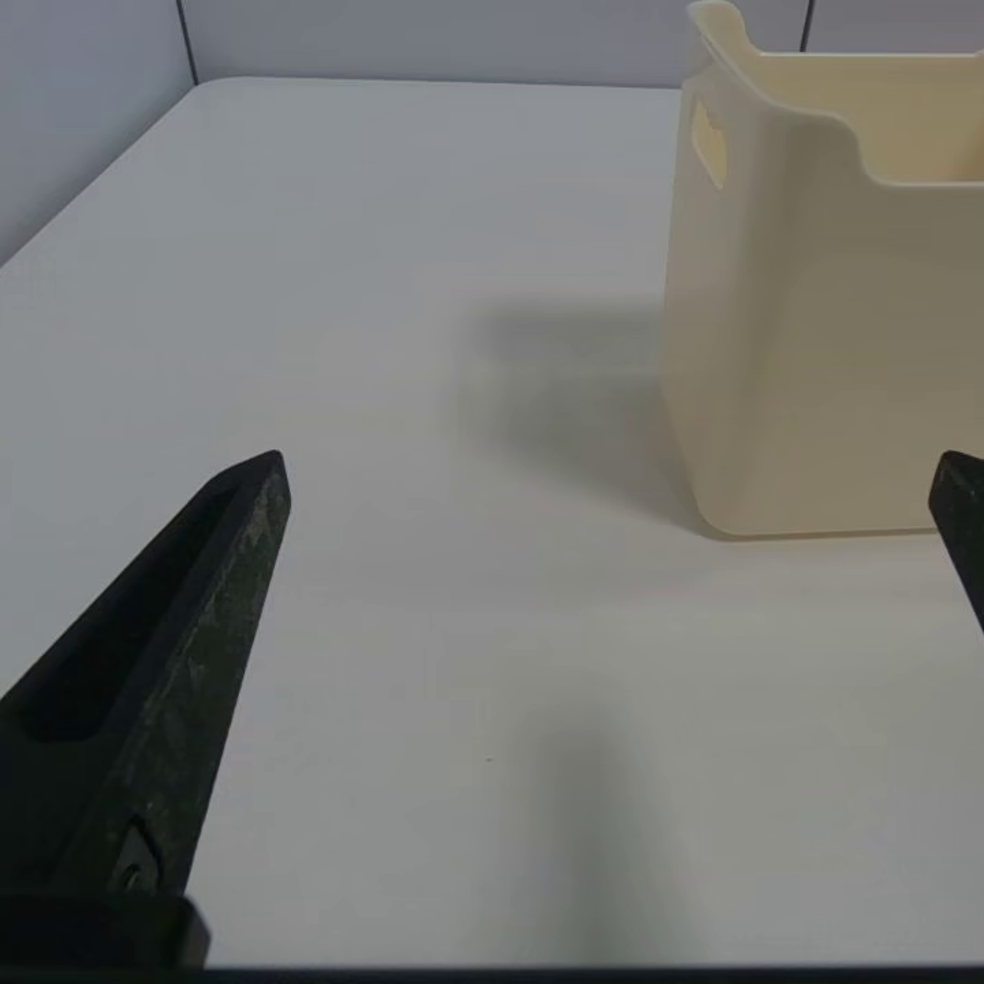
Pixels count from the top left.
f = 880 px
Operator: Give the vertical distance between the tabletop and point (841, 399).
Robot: 52 millimetres
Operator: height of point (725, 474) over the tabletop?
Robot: 25 millimetres
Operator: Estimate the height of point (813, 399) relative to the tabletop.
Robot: 52 millimetres
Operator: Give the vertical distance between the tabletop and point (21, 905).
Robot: 124 millimetres
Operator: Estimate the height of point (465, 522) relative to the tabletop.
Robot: 0 millimetres
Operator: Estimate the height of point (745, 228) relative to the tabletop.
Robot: 97 millimetres
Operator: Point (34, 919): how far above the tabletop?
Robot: 124 millimetres
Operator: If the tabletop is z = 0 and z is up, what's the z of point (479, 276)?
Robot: 0 millimetres
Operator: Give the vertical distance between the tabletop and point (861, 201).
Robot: 106 millimetres
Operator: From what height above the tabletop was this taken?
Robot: 183 millimetres
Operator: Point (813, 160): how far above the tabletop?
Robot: 115 millimetres
